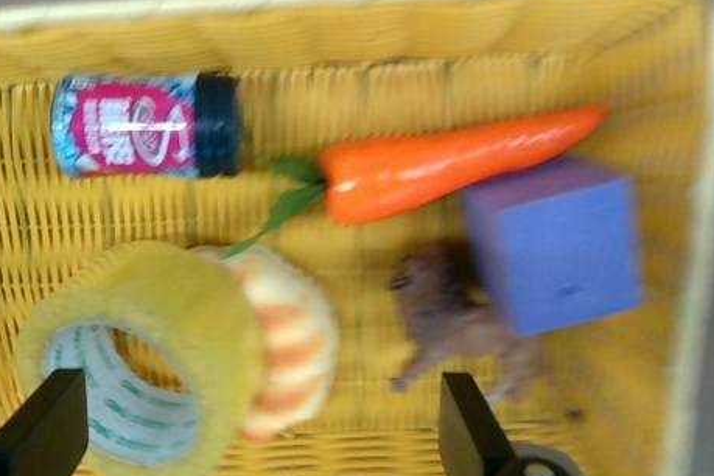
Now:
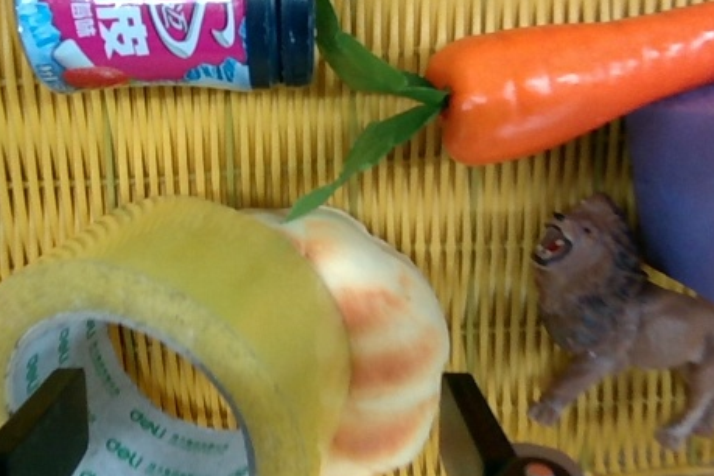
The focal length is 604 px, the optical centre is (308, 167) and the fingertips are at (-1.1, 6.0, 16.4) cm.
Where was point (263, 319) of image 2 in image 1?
[202, 327]
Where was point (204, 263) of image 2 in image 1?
[167, 292]
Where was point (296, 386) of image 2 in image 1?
[224, 367]
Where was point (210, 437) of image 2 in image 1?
[176, 399]
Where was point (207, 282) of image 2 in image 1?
[169, 304]
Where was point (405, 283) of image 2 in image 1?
[305, 299]
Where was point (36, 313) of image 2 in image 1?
[63, 320]
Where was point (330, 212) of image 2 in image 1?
[257, 250]
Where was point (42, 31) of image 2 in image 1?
[68, 150]
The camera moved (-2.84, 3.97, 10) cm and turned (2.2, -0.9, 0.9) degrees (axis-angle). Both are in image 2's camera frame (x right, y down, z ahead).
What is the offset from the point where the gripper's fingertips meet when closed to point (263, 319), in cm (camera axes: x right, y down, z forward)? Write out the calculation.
Same point in image 1: (202, 327)
Lens distortion: small
With the camera's turn undone = (202, 327) rotated by (-2.2, 0.9, -0.9) degrees = (213, 353)
Parallax in x = 213 - 263 = -50 px
Pixels from centre = 213 - 308 = -95 px
Depth = (focal length × move right - pixels from centre × move ahead) / parallax = (604 × (-2.84) - (-95) × 10) / (-50) = (-1715.36 - (-950)) / (-50) = -765.36 / (-50) = 15.3 cm
Right of the camera = (x - centre x) × depth / focal length = (263 - 308) × 15.3 / 604 = -1.1 cm
Down from the camera = (y - centre y) × depth / focal length = (319 - 167) × 15.3 / 604 = 3.9 cm
Offset = (right, down, depth) - fingertips = (-1.1, 3.9, 15.3) - (-1.1, 6.0, 16.4) = (0.0, -2.1, -1.1) cm
If I closed now, would that point be between the fingertips? no
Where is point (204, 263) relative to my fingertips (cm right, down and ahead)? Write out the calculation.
Same point in image 1: (167, 292)
Lens distortion: small
With the camera's turn undone = (167, 292) rotated by (-2.2, 0.9, -0.9) degrees = (178, 318)
Parallax in y = 318 - 263 = 55 px
Pixels from centre = 318 - 167 = 151 px
Depth = (focal length × move down - pixels from centre × move ahead) / parallax = (604 × 3.97 - 151 × 10) / 55 = (2397.88 - 1510) / 55 = 887.88 / 55 = 16.1 cm
Right of the camera = (x - centre x) × depth / focal length = (204 - 308) × 16.1 / 604 = -2.8 cm
Down from the camera = (y - centre y) × depth / focal length = (263 - 167) × 16.1 / 604 = 2.6 cm
Offset = (right, down, depth) - fingertips = (-2.8, 2.6, 16.1) - (-1.1, 6.0, 16.4) = (-1.7, -3.4, -0.3) cm
If I closed now, would that point be between the fingertips? no
